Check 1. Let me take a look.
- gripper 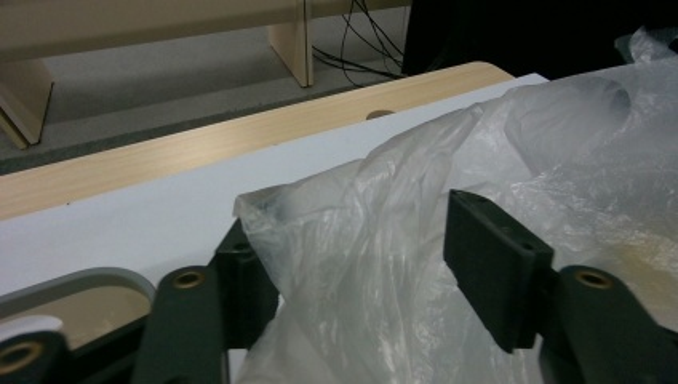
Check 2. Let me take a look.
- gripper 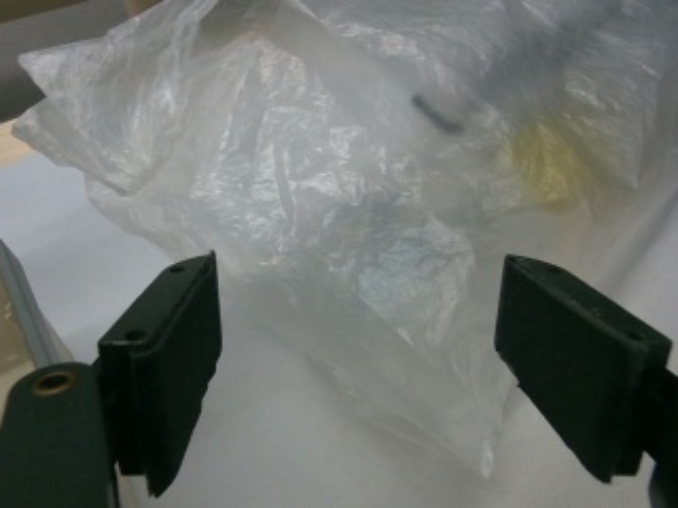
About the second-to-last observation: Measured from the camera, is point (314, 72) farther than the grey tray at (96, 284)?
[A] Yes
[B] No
[A] Yes
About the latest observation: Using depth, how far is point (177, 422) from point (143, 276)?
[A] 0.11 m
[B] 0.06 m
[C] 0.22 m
[C] 0.22 m
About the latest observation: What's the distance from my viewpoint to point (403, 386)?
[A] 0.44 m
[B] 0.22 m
[B] 0.22 m
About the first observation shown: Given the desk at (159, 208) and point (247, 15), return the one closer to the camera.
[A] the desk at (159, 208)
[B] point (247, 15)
[A] the desk at (159, 208)
